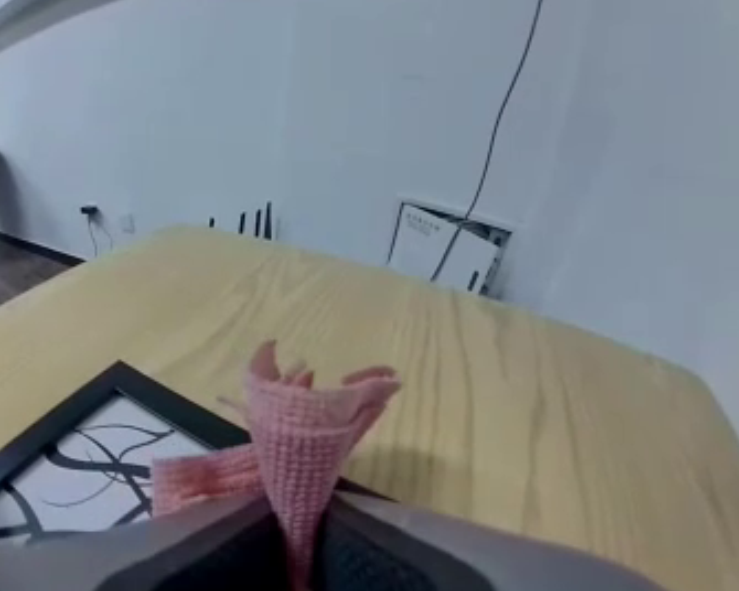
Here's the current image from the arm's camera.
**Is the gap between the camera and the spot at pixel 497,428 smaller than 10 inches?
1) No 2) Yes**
2

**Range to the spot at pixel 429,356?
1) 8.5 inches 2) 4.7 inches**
1

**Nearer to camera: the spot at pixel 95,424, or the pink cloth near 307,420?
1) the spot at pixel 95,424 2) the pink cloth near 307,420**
2

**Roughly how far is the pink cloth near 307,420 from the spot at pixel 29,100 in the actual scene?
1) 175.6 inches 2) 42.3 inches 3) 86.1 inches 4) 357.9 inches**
3

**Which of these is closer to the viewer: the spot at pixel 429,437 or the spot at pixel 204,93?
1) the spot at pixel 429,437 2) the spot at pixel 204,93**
1

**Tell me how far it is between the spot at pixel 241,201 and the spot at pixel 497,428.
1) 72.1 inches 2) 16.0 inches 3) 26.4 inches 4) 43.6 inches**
4

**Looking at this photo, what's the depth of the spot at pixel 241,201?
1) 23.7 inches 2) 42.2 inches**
2

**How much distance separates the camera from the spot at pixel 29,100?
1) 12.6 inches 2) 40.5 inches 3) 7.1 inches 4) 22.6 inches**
2

